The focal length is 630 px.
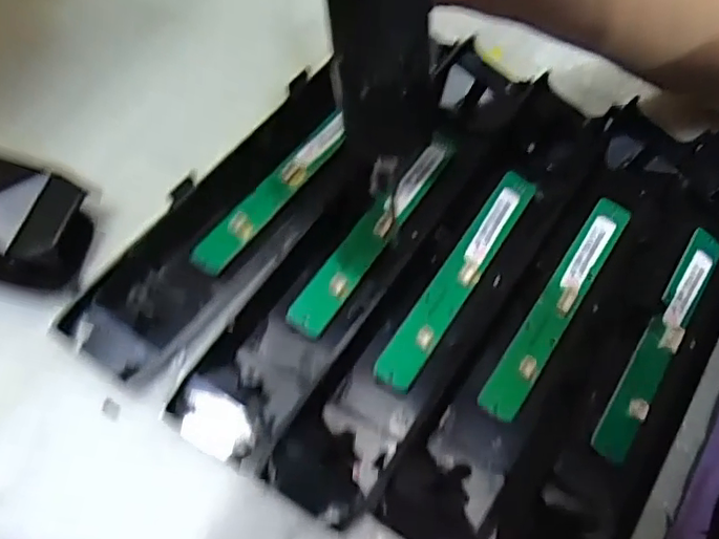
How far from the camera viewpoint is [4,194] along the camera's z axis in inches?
12.91

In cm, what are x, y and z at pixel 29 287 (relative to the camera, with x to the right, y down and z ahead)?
(-15.9, 1.1, 33.3)

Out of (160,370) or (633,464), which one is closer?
(633,464)

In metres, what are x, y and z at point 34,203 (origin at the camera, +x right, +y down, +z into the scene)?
(-0.154, -0.030, 0.328)

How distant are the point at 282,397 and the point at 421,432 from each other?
70 mm

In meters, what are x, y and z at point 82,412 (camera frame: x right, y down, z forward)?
(-0.126, 0.068, 0.308)

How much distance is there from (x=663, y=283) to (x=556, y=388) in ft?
0.275

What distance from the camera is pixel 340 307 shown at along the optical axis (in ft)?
1.057

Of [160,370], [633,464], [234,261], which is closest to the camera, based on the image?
[633,464]

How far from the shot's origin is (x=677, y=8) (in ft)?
0.898

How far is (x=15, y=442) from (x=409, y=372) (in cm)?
18.2

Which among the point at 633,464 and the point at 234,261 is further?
the point at 234,261

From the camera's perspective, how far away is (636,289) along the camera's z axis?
31.3cm

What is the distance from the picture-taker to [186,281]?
33.1cm

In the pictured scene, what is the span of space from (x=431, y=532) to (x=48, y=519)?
0.167 metres

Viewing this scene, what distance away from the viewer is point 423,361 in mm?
303

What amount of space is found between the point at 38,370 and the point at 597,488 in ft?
0.874

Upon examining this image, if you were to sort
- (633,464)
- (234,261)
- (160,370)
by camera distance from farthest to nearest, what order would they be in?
(234,261) → (160,370) → (633,464)

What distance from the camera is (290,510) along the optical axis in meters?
0.277

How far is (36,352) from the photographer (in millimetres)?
321

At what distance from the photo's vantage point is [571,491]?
268 millimetres

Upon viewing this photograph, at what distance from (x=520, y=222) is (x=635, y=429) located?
0.127m
